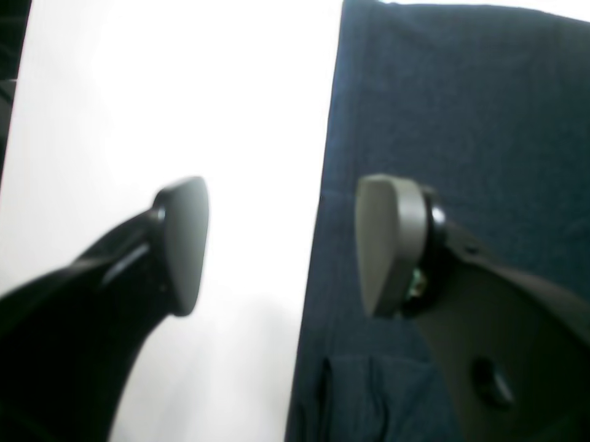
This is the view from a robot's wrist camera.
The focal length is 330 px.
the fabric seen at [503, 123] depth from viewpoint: 23cm.
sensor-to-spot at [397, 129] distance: 23cm.
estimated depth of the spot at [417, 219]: 8cm.
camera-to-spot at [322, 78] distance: 24cm.
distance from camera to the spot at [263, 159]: 23cm.
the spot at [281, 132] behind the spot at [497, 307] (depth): 17cm.
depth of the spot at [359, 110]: 24cm.
